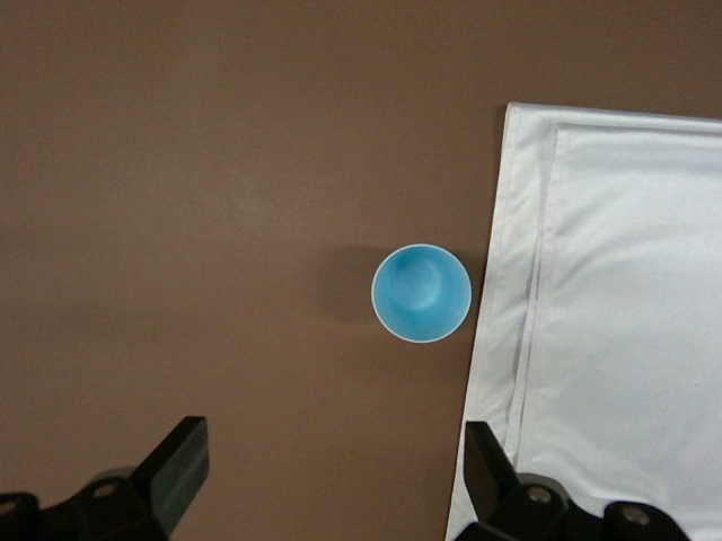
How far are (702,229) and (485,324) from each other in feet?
0.717

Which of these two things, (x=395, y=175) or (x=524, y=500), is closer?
(x=524, y=500)

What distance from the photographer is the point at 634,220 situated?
405mm

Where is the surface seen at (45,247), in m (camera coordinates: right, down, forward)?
(-0.314, -0.028, 0.426)

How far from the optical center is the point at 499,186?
0.407m

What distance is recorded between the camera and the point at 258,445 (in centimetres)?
43.6

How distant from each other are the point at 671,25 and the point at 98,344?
61.8 centimetres

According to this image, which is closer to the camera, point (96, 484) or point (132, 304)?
point (96, 484)

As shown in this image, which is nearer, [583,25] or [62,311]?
[583,25]

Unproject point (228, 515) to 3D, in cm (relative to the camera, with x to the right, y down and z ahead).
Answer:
(-13.9, 24.5, 44.2)

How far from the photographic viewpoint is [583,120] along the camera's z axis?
399 mm

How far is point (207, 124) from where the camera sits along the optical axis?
0.413 meters

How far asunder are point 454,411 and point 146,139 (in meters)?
0.398

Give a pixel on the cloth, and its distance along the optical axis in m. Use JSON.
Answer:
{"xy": [609, 316], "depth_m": 0.413}

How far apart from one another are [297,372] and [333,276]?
0.101 meters

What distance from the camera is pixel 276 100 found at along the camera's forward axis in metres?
0.409

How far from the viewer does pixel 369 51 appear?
1.322 ft

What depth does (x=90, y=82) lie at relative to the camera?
0.413 metres
